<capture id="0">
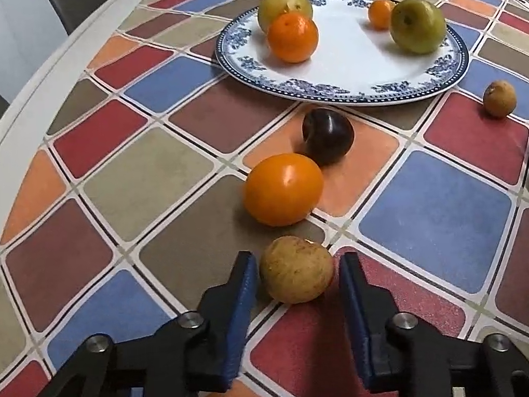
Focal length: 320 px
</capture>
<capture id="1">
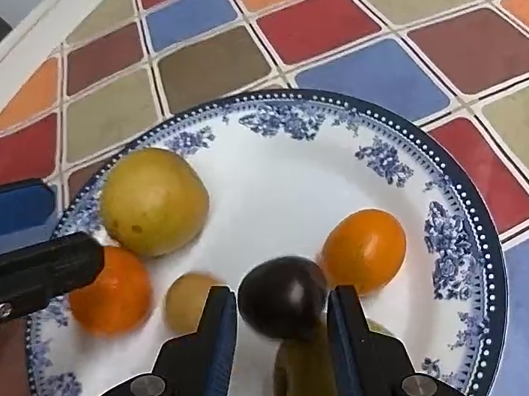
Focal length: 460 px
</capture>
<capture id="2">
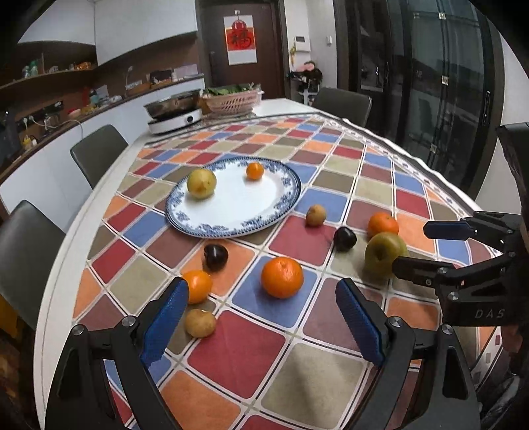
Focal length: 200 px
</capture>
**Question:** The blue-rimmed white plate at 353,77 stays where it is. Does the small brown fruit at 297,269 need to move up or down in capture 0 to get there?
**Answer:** up

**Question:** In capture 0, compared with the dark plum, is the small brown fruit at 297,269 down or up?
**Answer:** down

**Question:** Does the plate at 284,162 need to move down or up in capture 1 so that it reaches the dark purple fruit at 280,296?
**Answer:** down

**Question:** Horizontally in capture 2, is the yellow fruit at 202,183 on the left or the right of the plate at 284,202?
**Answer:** left

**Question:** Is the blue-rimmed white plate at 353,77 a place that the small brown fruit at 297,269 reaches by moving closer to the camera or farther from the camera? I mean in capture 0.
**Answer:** farther

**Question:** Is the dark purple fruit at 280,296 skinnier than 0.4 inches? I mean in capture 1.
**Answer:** no

